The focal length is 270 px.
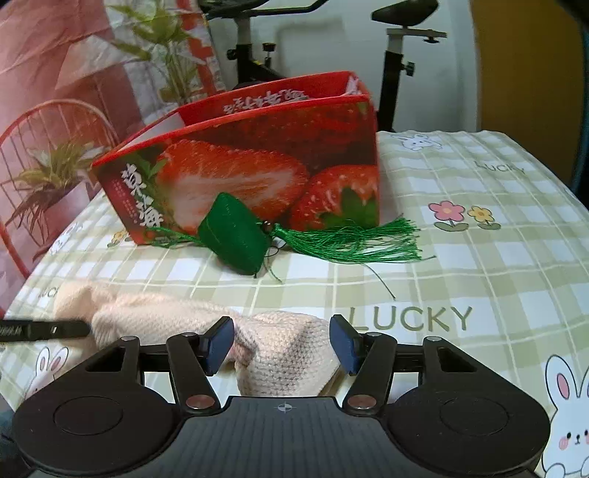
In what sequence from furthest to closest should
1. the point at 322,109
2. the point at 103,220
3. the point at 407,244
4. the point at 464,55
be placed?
the point at 464,55 → the point at 103,220 → the point at 407,244 → the point at 322,109

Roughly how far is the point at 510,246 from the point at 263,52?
1.11 m

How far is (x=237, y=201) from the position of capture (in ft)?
0.77

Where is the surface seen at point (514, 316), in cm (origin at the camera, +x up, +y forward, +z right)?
(-4.3, 14.5, 17.2)

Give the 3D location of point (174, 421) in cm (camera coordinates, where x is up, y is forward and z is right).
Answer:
(-3.5, 4.8, -2.3)

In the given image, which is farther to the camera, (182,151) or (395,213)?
(395,213)

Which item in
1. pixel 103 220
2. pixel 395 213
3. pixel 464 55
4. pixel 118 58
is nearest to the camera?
pixel 395 213

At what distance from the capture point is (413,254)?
0.709 feet

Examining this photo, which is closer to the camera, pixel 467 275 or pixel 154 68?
pixel 467 275

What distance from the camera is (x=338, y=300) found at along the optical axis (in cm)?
20.4

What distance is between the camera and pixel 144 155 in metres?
0.24

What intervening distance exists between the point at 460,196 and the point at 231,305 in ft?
0.89

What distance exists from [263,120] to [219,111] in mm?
262

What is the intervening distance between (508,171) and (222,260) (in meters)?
0.40

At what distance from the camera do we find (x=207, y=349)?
9.3 centimetres

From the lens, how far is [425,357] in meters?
0.07

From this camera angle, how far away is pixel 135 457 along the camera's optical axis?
35 millimetres

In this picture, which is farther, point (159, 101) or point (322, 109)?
point (159, 101)

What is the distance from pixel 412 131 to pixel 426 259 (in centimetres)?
36.1

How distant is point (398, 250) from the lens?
22.4cm

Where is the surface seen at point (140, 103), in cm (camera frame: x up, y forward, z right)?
(46.0, 65.0, -41.9)

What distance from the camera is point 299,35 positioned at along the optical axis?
0.96 meters

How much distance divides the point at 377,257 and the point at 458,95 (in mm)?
1100
